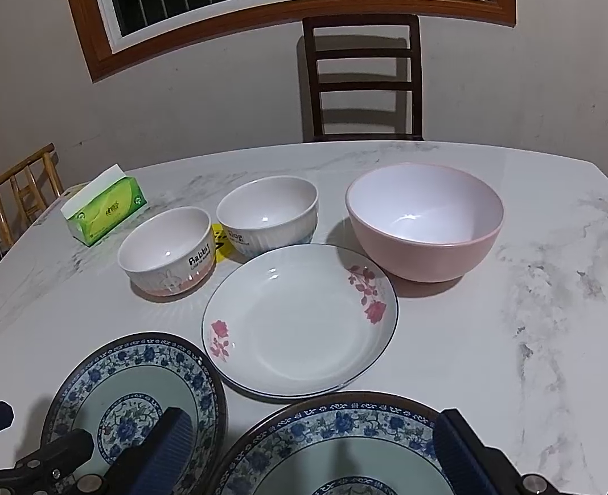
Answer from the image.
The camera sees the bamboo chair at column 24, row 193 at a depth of 47.8 inches.
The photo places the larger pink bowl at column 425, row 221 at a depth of 15.0 inches.
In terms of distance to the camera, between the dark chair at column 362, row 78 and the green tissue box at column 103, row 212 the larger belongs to the dark chair.
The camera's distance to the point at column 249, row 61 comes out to 42.5 inches.
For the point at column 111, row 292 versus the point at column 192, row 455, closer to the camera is the point at column 192, row 455.
